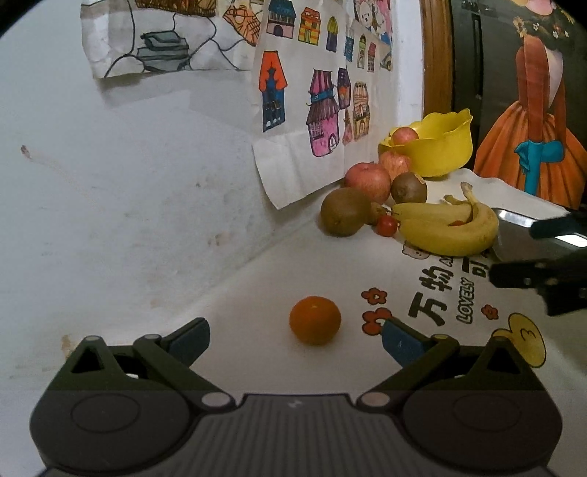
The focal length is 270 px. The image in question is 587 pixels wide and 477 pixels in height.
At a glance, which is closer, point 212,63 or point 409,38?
point 212,63

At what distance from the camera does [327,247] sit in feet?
0.92

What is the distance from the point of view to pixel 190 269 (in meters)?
0.20

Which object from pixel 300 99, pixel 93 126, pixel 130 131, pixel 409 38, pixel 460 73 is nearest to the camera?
pixel 93 126

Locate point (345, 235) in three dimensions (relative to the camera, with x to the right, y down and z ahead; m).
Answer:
(0.055, -0.021, 0.297)

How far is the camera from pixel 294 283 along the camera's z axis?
230 mm

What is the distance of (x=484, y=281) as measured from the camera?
0.23 metres

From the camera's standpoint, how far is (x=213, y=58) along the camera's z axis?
6.14 inches

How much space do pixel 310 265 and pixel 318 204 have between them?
117 mm

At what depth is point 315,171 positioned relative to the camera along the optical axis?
1.014ft

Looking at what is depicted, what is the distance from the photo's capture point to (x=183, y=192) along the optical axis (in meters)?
0.18

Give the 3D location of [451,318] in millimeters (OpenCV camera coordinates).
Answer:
(125, 52, 189)

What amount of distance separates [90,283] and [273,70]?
0.23 metres

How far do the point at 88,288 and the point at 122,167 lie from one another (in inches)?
3.02

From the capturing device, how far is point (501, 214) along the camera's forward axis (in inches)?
13.65

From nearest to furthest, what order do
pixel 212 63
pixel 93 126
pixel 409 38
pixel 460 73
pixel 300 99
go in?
pixel 93 126, pixel 212 63, pixel 300 99, pixel 409 38, pixel 460 73

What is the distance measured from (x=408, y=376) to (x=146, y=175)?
6.83 inches

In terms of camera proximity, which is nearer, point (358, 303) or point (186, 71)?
point (186, 71)

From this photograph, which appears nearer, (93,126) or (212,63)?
(93,126)

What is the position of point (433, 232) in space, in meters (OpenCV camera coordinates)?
(0.145, -0.023, 0.260)

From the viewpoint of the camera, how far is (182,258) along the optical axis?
0.19 m

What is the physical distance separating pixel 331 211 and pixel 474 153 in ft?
2.64

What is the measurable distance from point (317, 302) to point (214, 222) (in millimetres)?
105
